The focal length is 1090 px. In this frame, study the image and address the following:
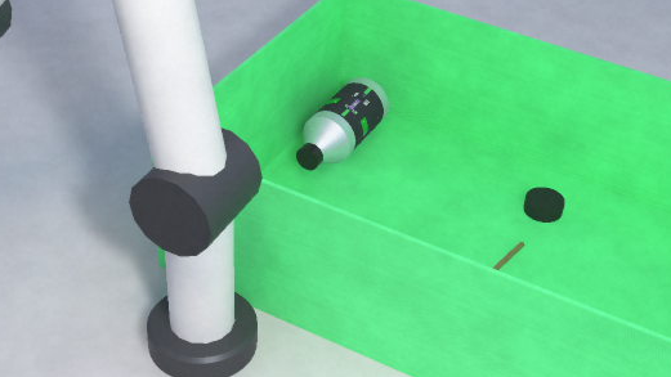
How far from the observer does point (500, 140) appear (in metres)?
1.361

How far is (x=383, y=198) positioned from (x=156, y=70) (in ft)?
1.554

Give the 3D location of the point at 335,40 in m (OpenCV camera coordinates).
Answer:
(0.000, -0.186, 1.378)

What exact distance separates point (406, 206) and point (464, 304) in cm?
30.8

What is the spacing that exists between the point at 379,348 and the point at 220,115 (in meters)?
0.307

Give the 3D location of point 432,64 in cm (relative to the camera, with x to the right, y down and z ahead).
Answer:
(11.9, -15.3, 135.2)

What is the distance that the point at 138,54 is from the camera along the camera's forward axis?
2.838 ft

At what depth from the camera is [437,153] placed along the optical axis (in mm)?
1362

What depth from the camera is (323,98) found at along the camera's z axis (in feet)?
4.618

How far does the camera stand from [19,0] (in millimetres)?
1611

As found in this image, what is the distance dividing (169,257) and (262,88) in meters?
0.312

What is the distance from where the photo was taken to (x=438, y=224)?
125.3cm

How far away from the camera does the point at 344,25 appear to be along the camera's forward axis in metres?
1.386

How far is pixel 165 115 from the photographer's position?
2.922 ft

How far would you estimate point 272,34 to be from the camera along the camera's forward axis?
62.01 inches

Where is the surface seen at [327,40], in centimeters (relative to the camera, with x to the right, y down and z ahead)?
(-0.9, -18.3, 135.7)
